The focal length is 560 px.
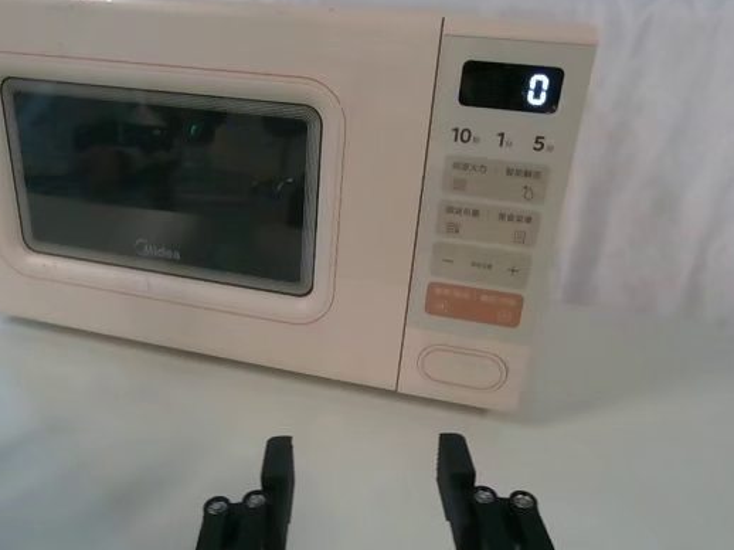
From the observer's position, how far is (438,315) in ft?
1.17

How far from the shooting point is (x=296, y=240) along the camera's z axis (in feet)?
1.19

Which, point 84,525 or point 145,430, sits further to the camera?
point 145,430

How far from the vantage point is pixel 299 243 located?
1.189 feet

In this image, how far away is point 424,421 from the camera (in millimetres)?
380

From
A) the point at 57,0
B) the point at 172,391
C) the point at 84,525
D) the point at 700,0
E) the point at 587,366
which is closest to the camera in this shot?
the point at 84,525

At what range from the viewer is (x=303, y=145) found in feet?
1.10

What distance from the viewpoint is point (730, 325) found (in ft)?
2.12

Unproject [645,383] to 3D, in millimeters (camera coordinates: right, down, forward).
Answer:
(222, 86, 455)

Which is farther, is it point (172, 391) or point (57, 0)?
point (172, 391)

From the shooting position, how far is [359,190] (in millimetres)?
337

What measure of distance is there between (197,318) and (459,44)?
0.25 metres

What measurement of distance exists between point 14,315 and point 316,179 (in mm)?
274

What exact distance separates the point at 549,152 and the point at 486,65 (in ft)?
0.19

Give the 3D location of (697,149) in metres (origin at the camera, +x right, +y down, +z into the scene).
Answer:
(0.341, -0.130, 0.588)

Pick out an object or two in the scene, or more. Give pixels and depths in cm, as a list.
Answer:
- control panel (489, 210): 32.6 cm
- display (510, 87): 29.9 cm

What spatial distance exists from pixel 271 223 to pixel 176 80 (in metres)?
0.10

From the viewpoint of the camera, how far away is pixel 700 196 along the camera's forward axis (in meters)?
0.60
